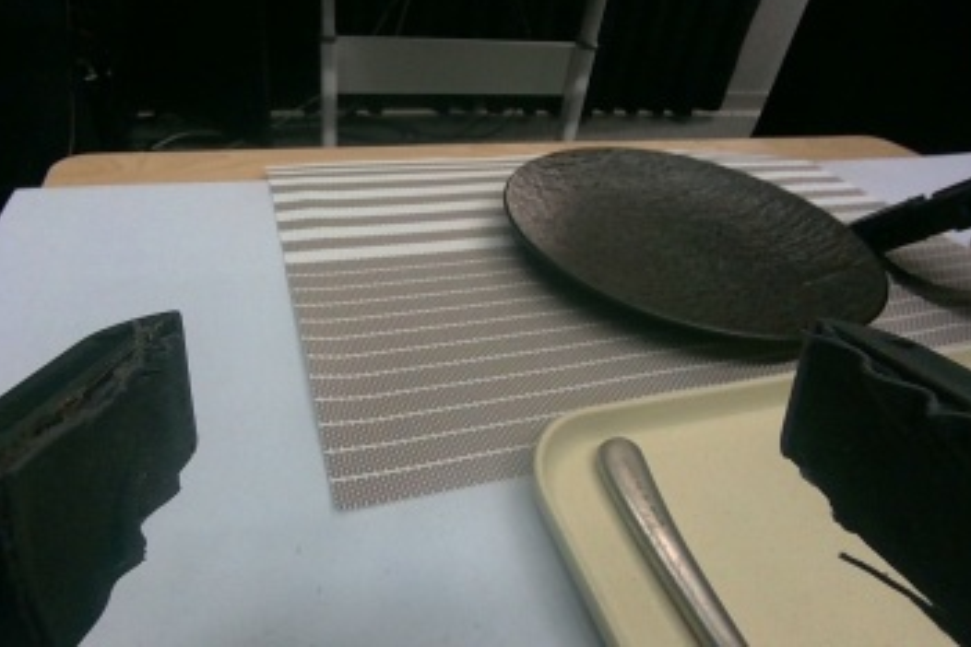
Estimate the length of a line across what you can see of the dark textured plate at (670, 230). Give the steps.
True size: about 20.1 cm
Opposite edges: (508, 192), (887, 295)
Size in pixels = sqrt((887 - 508)^2 + (295 - 192)^2) = 393 px
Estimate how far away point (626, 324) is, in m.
0.295
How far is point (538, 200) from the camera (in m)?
0.359
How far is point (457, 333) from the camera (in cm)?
28.0
